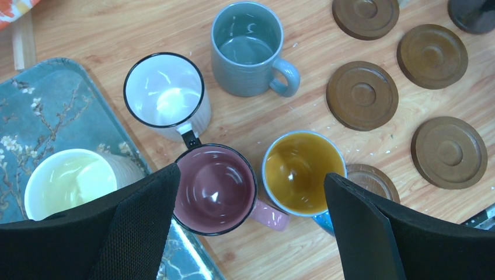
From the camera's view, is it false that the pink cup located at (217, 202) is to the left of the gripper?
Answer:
No
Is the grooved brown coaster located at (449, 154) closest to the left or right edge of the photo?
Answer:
Right
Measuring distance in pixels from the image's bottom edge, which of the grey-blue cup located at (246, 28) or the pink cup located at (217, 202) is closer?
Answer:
The pink cup
